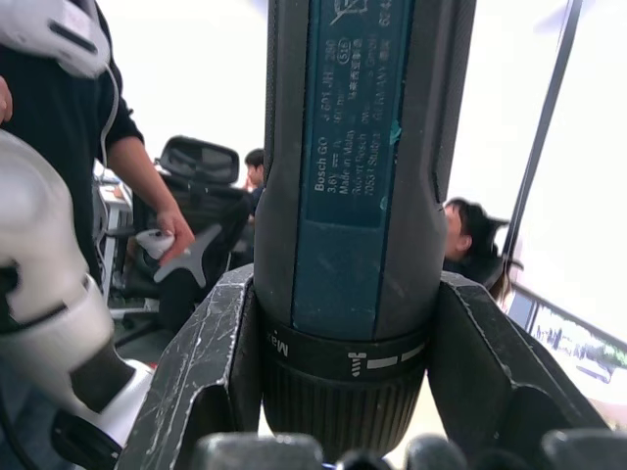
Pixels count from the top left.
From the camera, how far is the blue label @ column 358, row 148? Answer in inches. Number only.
2.5
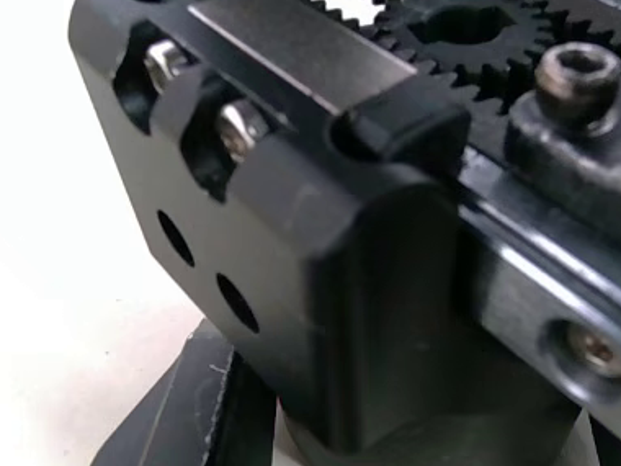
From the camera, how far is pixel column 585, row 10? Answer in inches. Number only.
2.4
